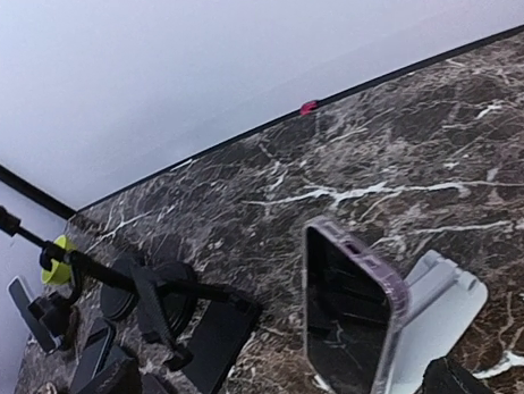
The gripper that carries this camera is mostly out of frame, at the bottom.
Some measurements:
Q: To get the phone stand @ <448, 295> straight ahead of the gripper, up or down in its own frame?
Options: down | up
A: down
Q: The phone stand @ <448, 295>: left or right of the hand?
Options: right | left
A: right
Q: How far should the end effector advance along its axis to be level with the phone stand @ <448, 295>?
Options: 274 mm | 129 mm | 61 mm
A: 129 mm
